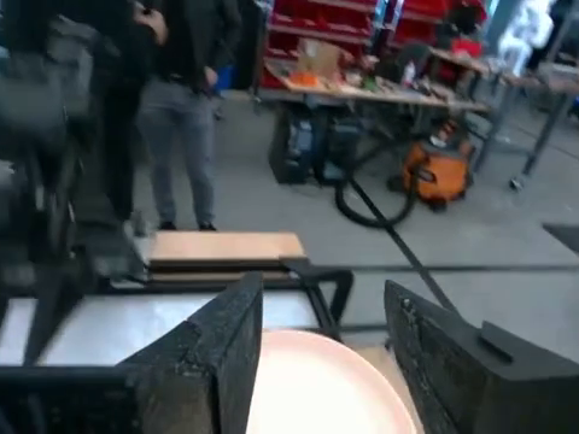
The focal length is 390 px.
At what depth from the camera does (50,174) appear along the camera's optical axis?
303mm

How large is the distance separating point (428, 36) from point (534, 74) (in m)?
1.38

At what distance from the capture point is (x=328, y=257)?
220.2 centimetres

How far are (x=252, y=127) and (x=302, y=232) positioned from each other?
1.80m

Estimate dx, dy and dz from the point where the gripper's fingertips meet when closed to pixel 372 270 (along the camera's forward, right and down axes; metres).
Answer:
(2.071, 0.450, 0.280)

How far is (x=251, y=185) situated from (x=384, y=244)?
101.3 centimetres

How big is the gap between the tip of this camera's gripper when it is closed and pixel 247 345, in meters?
0.03

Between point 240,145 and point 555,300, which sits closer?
point 555,300

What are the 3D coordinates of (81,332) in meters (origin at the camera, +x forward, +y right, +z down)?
(0.541, -0.295, 0.163)

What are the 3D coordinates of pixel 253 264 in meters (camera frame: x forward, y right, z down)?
(0.709, -0.065, 0.087)

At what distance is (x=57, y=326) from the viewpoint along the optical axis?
302mm

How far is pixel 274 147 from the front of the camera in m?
3.10

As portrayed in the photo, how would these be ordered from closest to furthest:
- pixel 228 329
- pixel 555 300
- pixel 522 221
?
pixel 228 329, pixel 555 300, pixel 522 221

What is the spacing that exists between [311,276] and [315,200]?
2.07 metres

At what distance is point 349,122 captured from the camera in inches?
113.52

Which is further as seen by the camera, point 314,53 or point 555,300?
point 314,53

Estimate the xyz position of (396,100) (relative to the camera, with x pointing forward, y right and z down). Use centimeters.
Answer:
(285.4, 77.5, -84.7)

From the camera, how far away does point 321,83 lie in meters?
2.83

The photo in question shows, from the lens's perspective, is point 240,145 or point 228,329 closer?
point 228,329

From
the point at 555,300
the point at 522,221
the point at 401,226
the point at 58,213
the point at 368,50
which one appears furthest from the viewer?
the point at 368,50

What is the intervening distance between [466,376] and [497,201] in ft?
11.68

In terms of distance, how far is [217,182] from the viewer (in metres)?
2.74

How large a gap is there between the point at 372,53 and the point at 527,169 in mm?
1826

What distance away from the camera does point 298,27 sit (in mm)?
3717

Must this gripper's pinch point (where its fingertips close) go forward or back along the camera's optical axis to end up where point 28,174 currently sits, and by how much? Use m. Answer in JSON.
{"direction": "forward", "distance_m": 0.173}

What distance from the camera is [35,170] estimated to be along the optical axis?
0.29 metres

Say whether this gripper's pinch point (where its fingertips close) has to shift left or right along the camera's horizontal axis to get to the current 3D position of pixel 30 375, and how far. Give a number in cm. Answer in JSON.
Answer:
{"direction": "left", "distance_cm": 3.2}
